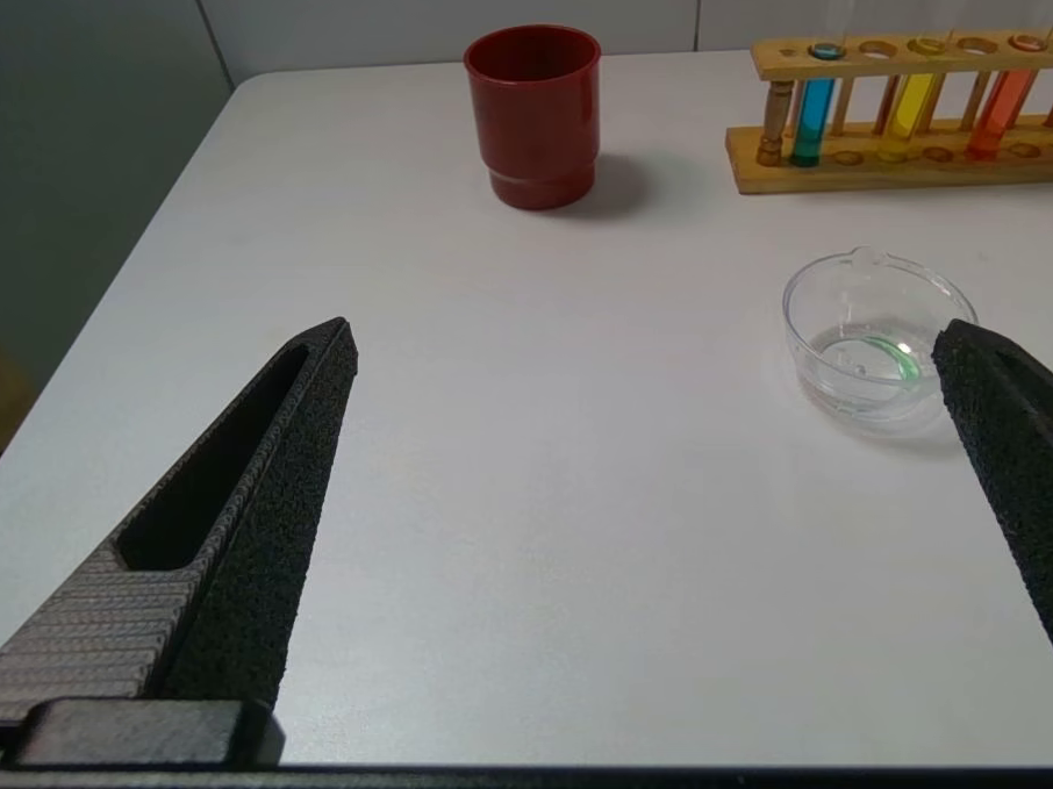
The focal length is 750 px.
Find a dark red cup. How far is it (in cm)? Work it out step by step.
Location: (548, 157)
Edges: (532, 26), (532, 208)
Apparent span = 208 - 26 = 182 px
Real span ≈ 11.5 cm
Distance from the camera = focal length * real span / apparent span = 750 * 11.5 / 182 = 47.4 cm
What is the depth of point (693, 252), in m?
0.453
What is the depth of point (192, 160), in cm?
54.8
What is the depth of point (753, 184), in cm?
48.7
